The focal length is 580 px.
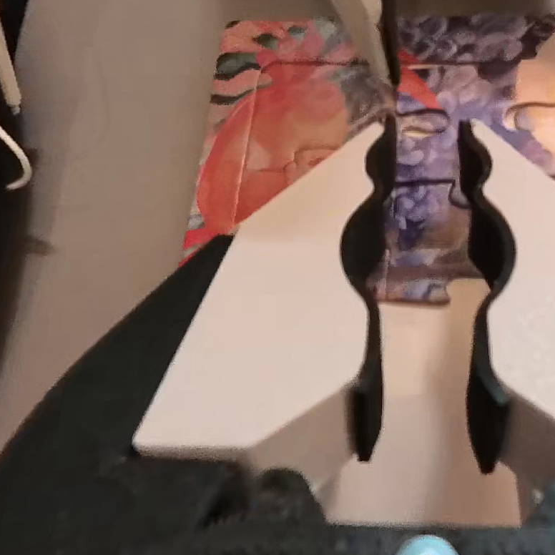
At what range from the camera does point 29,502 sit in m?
0.07

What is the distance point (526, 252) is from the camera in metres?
0.09

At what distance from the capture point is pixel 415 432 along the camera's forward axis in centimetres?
14.6

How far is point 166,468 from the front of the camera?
0.235 ft

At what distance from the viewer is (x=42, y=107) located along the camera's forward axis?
211 mm
